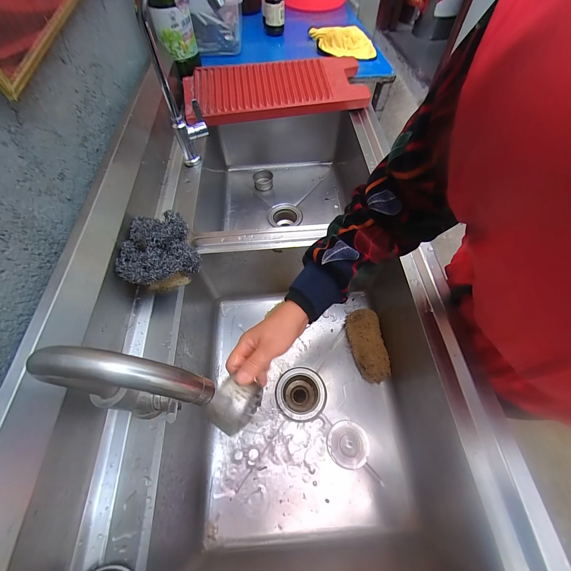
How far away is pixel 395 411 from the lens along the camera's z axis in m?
0.566

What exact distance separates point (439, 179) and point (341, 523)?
0.580 m

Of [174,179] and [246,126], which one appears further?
[246,126]

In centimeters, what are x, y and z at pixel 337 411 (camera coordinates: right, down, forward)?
(11.5, 27.6, 57.6)

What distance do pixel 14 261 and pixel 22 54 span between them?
26.3 cm

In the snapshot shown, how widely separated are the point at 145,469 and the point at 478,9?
103.82 inches

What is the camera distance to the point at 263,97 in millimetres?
958

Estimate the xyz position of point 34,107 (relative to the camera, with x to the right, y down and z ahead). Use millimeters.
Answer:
(-367, -261, 384)

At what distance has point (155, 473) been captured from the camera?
1.135 ft

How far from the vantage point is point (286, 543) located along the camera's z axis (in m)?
0.459

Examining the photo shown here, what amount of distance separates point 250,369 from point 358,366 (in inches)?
14.16

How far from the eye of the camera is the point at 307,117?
759mm

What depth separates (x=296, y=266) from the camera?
0.595 metres

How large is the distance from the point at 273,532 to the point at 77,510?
0.326 meters

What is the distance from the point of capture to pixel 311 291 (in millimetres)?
360

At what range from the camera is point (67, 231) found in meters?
0.419

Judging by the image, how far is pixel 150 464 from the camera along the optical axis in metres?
0.350

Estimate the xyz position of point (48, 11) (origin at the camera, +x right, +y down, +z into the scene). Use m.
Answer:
(-0.351, -0.405, 0.388)

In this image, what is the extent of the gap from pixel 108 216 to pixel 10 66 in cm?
19.1

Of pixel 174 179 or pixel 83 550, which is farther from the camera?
pixel 174 179

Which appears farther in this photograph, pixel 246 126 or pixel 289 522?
pixel 246 126

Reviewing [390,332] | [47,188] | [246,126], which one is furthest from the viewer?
[246,126]

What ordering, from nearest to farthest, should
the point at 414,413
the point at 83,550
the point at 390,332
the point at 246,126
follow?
the point at 83,550, the point at 414,413, the point at 390,332, the point at 246,126
